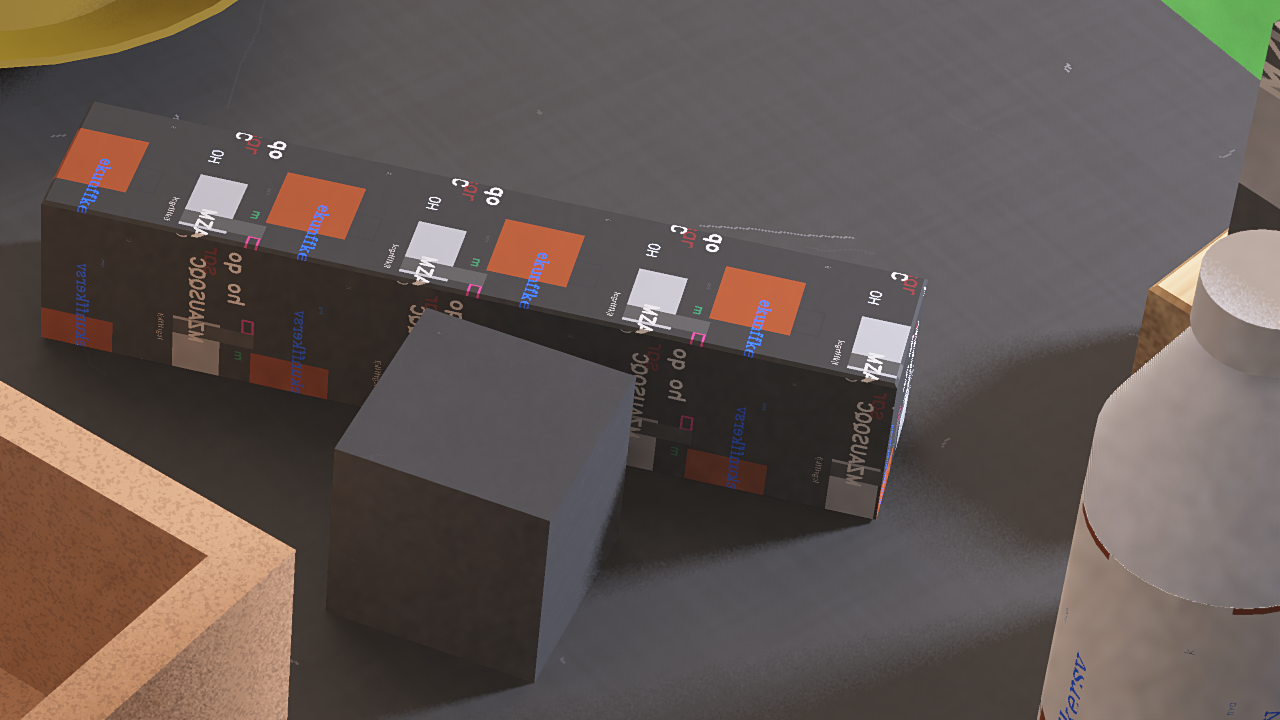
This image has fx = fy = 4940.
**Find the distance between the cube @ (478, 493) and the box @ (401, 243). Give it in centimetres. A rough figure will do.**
It comes to 9 centimetres.

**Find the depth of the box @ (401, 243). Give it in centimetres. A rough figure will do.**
Depth: 115 centimetres.

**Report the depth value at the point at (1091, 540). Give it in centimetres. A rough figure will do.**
Depth: 103 centimetres.

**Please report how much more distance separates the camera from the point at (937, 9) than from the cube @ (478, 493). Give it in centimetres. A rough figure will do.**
Something like 22 centimetres.

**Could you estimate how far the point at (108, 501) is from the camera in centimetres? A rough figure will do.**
The depth is 104 centimetres.

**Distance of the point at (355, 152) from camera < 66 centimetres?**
No

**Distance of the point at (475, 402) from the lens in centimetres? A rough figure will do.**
The point at (475, 402) sits about 110 centimetres away.

